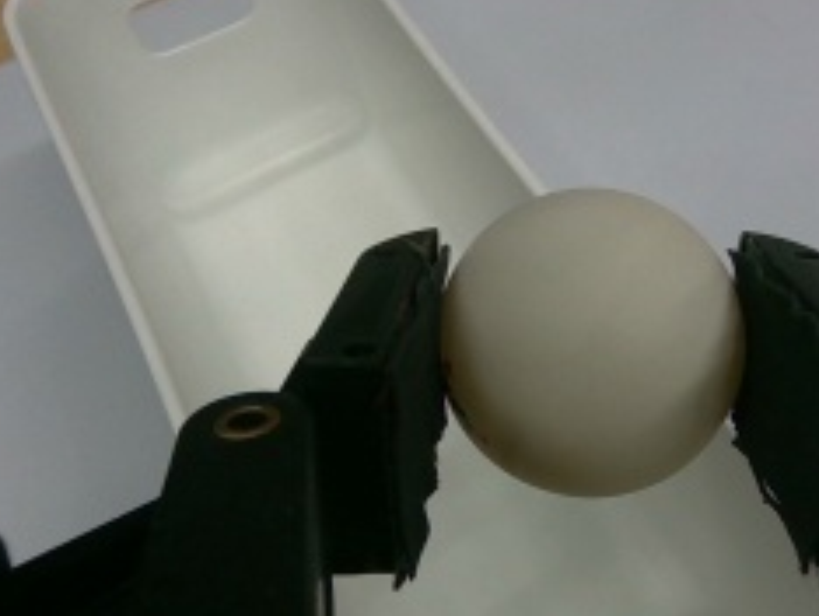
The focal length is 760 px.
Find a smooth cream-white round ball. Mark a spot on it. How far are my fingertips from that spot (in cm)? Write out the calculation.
Where the fingertips would meet: at (583, 320), depth ~ 11.4 cm
Smooth cream-white round ball: at (575, 411), depth ~ 8.8 cm
Forward = object depth - fingertip depth = 8.8 - 11.4 = -2.6 cm
Right of the fingertips ~ -0.3 cm
Down from the fingertips ~ 0.9 cm
Total distance = sqrt(forward**2 + right**2 + down**2) = sqrt((-2.6)**2 + (-0.3)**2 + 0.9**2) = 2.8 cm
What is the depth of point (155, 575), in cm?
5.4
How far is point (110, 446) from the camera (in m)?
0.252
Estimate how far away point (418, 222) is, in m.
0.288
